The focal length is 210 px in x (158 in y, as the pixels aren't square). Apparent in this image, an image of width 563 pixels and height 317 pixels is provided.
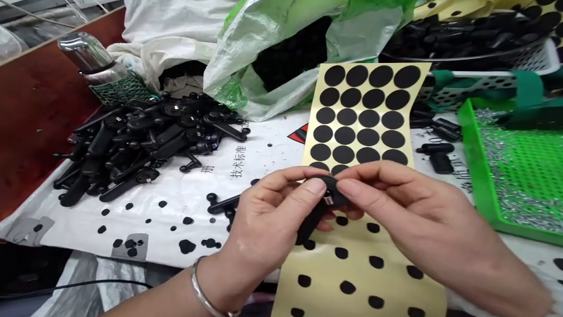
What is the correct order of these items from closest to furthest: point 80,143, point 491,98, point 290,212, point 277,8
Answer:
point 290,212 < point 277,8 < point 80,143 < point 491,98

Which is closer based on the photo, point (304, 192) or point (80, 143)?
point (304, 192)

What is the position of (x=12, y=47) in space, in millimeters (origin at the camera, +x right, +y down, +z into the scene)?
(-936, -512, 498)

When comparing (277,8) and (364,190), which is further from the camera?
(277,8)

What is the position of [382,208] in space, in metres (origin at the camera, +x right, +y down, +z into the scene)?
(0.064, 0.043, 0.164)

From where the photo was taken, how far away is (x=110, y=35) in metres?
0.41

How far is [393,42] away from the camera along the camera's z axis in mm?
401

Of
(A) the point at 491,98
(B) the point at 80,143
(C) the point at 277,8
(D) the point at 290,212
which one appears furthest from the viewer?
(A) the point at 491,98

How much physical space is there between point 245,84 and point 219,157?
0.720ft

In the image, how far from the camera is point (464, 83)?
0.36 m

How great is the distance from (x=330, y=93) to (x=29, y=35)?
1295 mm

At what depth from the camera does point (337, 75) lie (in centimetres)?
33.7

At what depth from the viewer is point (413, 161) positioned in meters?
0.34

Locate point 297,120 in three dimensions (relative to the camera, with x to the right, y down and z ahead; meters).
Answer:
(0.028, -0.096, 0.407)

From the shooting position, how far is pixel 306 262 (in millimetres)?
252

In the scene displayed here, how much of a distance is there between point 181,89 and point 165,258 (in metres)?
0.51

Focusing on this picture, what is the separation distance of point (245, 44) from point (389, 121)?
0.26m

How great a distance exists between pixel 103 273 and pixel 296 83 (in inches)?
20.52

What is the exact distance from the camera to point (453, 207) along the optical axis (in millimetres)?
158

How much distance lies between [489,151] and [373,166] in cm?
24.4

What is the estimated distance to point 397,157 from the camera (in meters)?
0.34

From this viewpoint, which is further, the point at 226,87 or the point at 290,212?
the point at 226,87

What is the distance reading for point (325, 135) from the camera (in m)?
0.36
